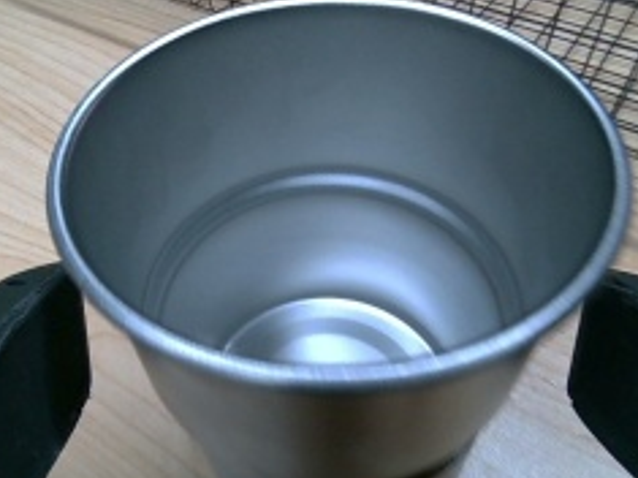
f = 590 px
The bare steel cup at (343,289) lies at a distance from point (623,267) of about 84 mm.
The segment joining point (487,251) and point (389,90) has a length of 37 mm.
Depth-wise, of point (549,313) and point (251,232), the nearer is point (549,313).
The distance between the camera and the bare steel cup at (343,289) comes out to 151 mm.
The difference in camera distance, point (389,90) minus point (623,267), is -58 mm.
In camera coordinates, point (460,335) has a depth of 136 mm.
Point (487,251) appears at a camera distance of 120 mm.
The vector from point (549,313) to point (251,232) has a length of 82 mm.
